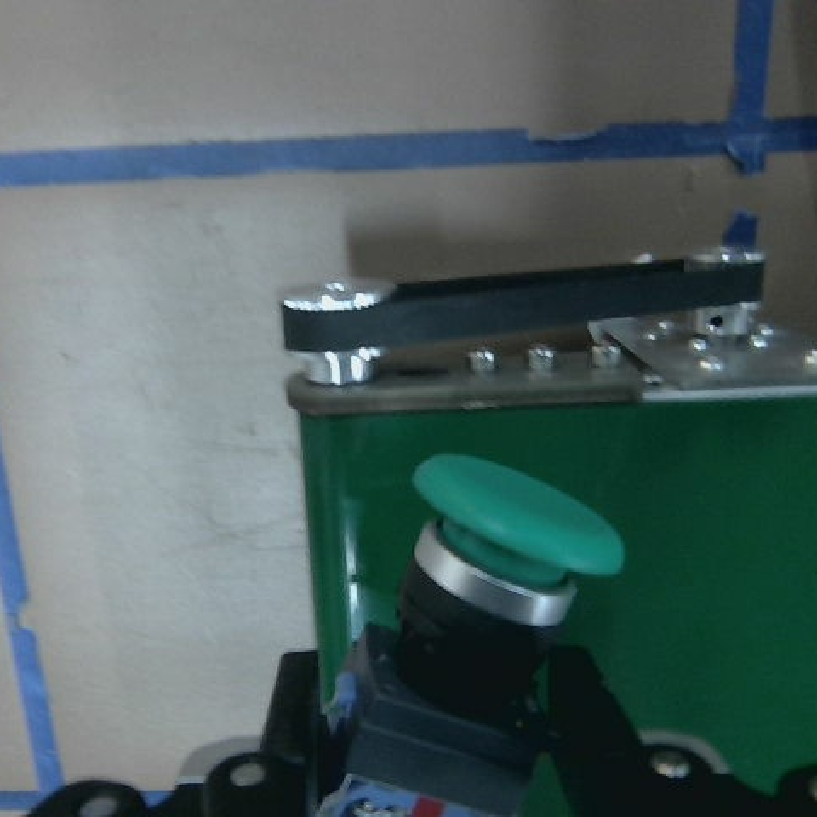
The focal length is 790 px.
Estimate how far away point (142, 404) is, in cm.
25.6
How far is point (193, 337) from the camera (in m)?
0.248
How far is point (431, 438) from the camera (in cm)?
18.0
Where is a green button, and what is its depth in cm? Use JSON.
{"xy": [511, 526], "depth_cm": 13.4}
